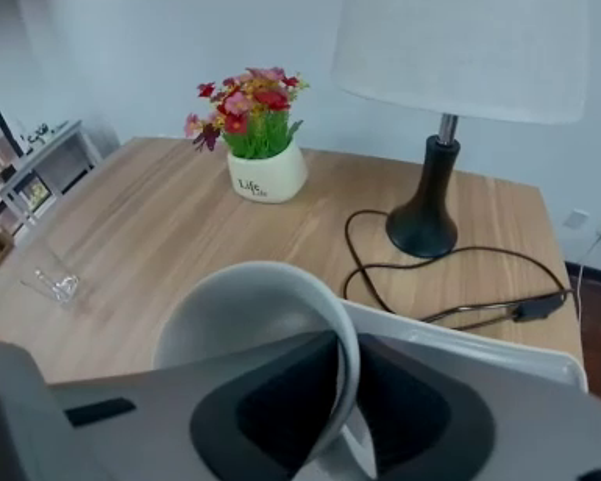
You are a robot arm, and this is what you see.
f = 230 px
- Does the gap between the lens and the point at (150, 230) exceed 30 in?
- no
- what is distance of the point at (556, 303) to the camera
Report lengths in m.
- 0.165 m
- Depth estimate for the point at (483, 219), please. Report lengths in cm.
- 27.5 cm
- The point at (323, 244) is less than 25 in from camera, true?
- yes
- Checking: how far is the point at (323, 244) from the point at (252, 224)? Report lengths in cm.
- 11.9 cm
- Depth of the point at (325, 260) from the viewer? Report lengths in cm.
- 29.2 cm
